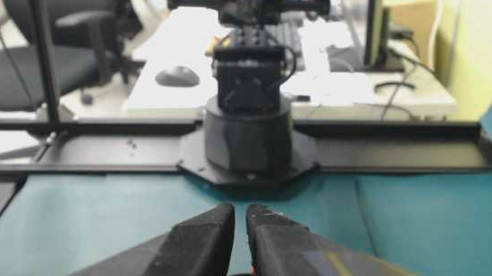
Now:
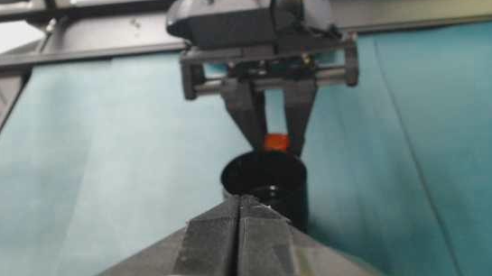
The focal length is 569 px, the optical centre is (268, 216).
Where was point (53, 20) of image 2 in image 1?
[54, 133]
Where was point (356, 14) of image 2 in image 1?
[338, 156]
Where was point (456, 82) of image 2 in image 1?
[429, 226]
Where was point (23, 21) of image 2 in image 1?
[24, 131]
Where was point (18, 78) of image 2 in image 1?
[11, 185]
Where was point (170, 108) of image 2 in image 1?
[157, 227]
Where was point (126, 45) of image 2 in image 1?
[121, 163]
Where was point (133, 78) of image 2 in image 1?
[124, 194]
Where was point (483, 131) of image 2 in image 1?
[453, 274]
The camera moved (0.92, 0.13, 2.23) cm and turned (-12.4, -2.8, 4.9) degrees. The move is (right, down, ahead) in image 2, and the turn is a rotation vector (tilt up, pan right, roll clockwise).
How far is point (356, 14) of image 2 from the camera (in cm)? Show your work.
Match in image 1: (338, 156)
Lens distortion: small
With the camera's turn undone = (338, 156) rotated by (12.4, 2.8, -4.9) degrees = (360, 18)
Shift in x = 360 - 356 = 4 px, too small to triangulate
Depth by eye ≈ 85.4 cm
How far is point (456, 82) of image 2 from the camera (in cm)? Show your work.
Match in image 1: (429, 226)
Lens distortion: small
With the camera's turn undone = (429, 226) rotated by (12.4, 2.8, -4.9) degrees = (458, 85)
Shift in y = 85 - 82 = 3 px, too small to triangulate
Depth by eye ≈ 68.7 cm
